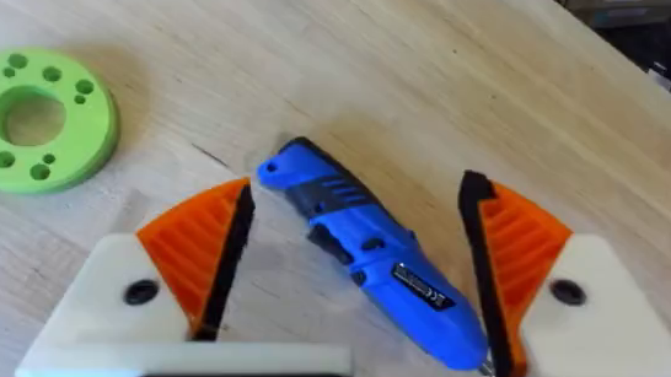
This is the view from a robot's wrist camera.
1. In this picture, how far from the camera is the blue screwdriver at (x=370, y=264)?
30.3 cm from the camera.
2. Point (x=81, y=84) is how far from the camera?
Its depth is about 29.2 cm.
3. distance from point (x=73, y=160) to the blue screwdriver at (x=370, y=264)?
Approximately 19.8 cm.
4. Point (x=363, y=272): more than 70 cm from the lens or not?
No
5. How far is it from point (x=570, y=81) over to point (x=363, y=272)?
I get 30.5 cm.
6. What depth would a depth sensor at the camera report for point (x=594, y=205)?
About 41.6 cm from the camera.
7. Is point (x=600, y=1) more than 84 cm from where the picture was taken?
Yes
